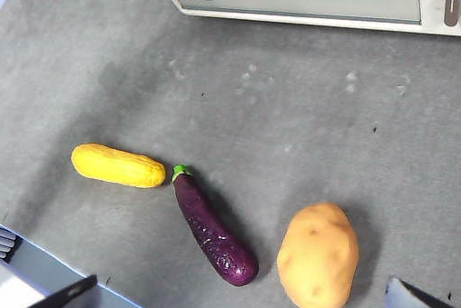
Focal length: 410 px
[request] Distance of the purple eggplant from the lens?
A. 59.7 centimetres
B. 37.4 centimetres
[reply] B. 37.4 centimetres
[request] Quick check: how far is the potato at (317, 260) from the purple eggplant at (232, 260)?
A. 12.8 centimetres
B. 27.3 centimetres
C. 18.7 centimetres
D. 8.8 centimetres
[reply] D. 8.8 centimetres
[request] What width must the gripper clear to close on the purple eggplant?
A. 3.0 centimetres
B. 6.1 centimetres
[reply] A. 3.0 centimetres
